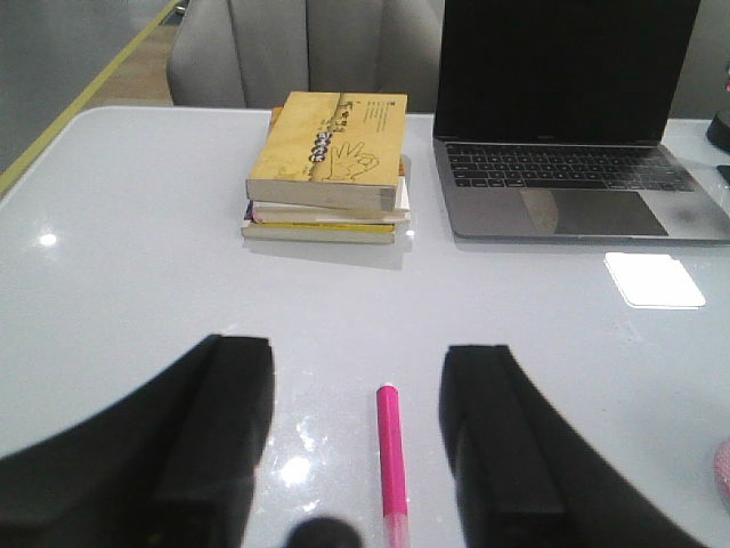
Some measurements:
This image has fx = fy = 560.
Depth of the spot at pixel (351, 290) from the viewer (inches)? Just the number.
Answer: 20.1
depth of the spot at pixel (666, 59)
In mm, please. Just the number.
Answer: 688
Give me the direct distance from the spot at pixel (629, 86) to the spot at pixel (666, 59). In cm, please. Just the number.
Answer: 5.0
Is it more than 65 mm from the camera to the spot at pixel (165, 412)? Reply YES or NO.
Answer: YES
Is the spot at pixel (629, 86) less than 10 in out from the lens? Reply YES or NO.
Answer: NO
